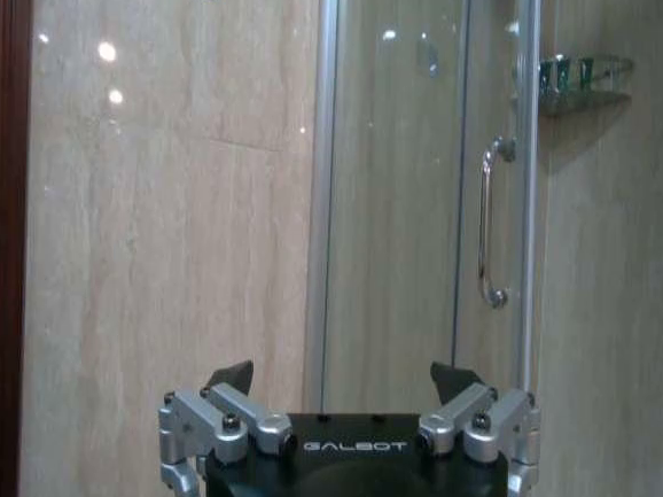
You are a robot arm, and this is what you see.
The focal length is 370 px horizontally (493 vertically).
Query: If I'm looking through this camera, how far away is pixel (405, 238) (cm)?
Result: The camera is 59.9 cm from pixel (405, 238).
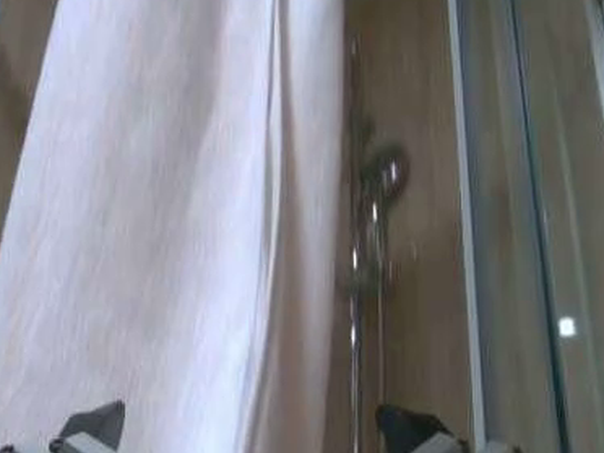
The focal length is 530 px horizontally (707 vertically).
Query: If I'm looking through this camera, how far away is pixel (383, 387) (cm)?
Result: The camera is 90.7 cm from pixel (383, 387).
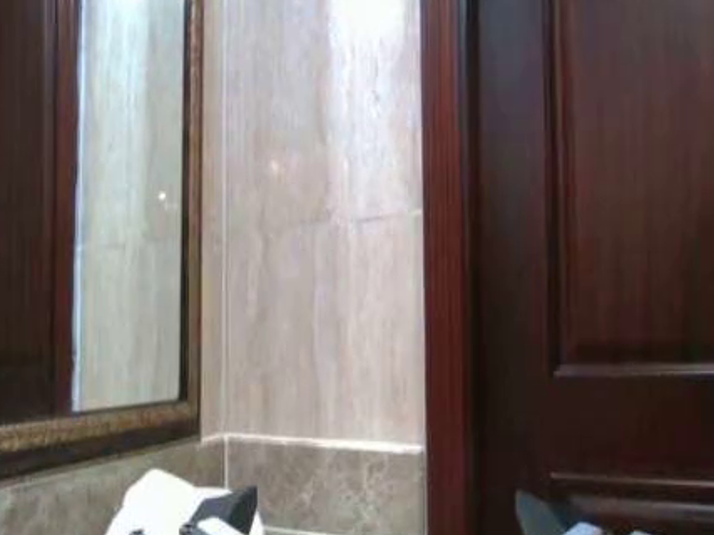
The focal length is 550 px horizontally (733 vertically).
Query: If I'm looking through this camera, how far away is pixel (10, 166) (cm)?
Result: The camera is 123.2 cm from pixel (10, 166).
